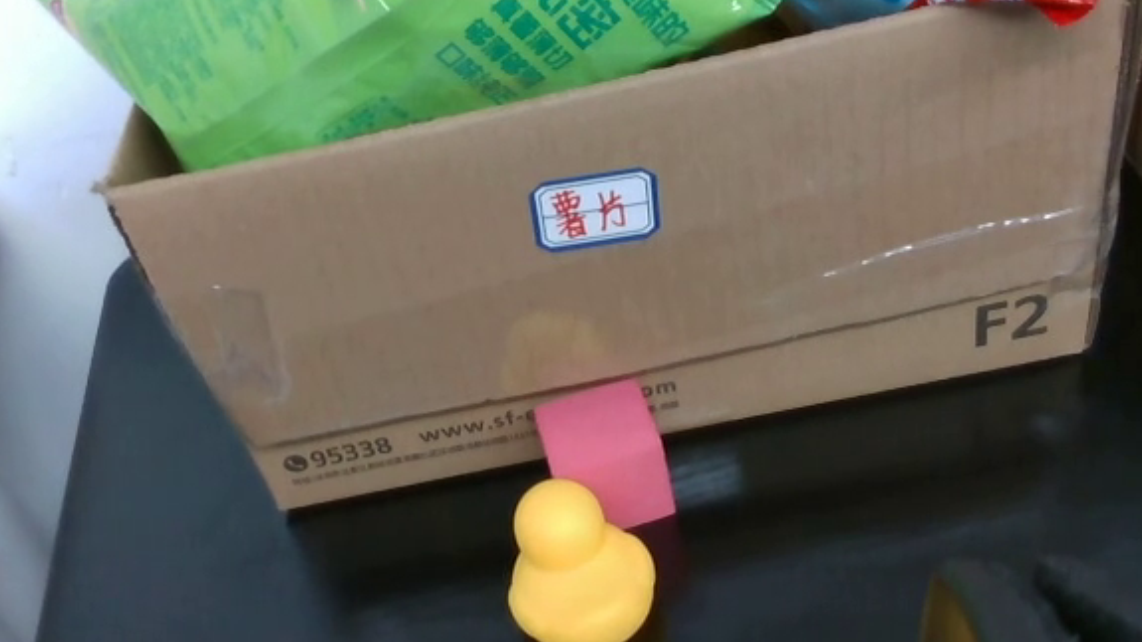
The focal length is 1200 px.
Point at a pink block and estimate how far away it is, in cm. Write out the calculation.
Pixel: (598, 432)
Edge pixels: (586, 392), (628, 526)
Size in pixels = sqrt((628 - 586)**2 + (526 - 392)**2) = 140 px
Real size ~ 4.8 cm
Depth = focal length * real size / size in pixels = 1200 * 4.8 / 140 = 41.1 cm
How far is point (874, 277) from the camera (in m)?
0.391
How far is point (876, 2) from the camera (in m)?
0.351
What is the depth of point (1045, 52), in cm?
34.3
